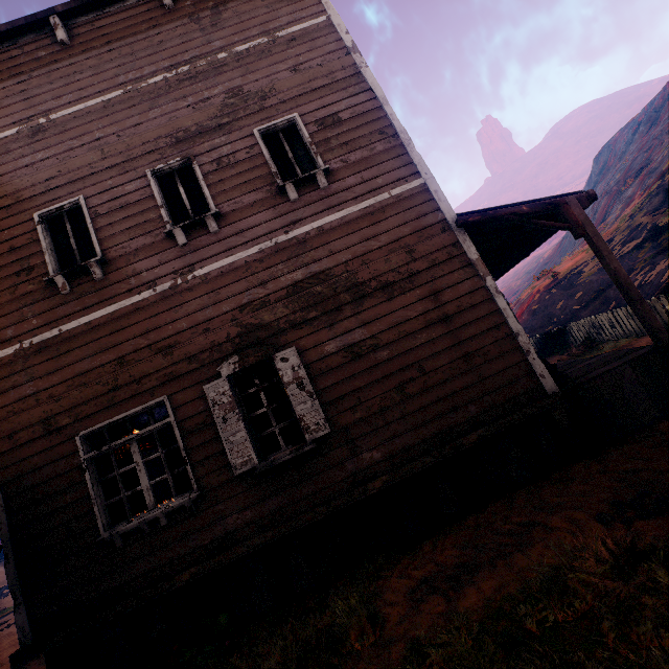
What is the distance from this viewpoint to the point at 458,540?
13.6ft

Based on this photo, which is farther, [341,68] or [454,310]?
[341,68]

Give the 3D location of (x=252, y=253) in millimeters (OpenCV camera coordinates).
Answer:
(-1349, -1332, 5500)

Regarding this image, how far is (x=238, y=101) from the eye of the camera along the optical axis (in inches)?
242

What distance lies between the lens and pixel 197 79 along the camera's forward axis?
6.27m

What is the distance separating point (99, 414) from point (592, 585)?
19.6 feet

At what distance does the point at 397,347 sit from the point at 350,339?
0.73 meters

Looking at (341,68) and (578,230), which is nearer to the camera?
(578,230)

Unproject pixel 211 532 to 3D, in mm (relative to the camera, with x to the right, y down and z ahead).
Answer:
(-1700, 2741, 4629)

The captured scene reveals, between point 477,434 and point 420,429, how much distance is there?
780 millimetres

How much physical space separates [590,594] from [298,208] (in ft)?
18.8

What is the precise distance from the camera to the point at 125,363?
5160 mm

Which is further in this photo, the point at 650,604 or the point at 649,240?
the point at 649,240

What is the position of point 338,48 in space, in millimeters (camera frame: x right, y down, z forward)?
(70, -5442, 6367)

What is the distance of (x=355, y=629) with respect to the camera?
3180 millimetres

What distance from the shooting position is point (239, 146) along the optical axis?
5.94 meters

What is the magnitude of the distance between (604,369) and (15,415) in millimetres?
8983

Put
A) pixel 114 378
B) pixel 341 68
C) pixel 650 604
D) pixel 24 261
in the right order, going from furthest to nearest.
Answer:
pixel 341 68, pixel 24 261, pixel 114 378, pixel 650 604

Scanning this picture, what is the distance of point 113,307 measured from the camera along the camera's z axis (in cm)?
533

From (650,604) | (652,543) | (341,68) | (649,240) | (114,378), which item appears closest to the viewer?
(650,604)

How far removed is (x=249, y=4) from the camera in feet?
21.8

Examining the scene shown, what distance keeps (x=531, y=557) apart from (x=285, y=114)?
24.1ft

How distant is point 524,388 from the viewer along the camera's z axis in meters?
4.98
